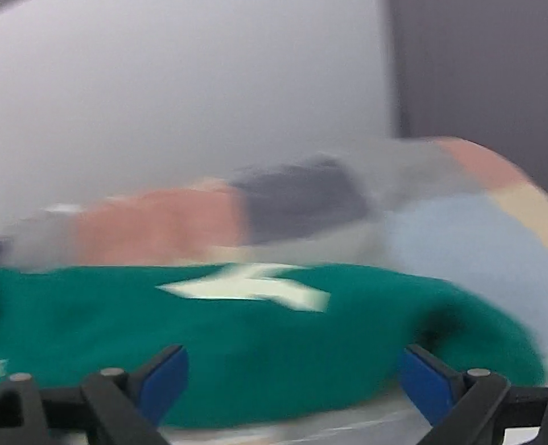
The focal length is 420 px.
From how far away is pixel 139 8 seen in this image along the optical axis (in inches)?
54.38

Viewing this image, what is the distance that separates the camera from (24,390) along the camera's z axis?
0.247 feet

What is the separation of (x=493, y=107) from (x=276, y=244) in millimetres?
1083

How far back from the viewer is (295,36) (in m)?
1.597

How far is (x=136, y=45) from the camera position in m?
1.442

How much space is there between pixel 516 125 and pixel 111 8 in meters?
1.454

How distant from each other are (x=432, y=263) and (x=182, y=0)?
1436mm

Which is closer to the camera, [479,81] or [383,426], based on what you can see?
[383,426]

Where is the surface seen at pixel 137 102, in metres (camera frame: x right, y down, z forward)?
(-0.530, -0.473, 1.536)

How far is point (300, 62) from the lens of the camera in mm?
1650

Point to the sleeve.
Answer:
[265,347]

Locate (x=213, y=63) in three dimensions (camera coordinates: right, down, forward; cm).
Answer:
(-23.7, -62.3, 155.7)

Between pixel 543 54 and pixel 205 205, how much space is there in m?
0.998

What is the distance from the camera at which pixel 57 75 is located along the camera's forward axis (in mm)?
1393

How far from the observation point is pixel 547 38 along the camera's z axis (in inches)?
34.47

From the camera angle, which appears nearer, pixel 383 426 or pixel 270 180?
pixel 383 426

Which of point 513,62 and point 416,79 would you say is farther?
point 416,79

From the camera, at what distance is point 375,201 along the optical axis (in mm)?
518
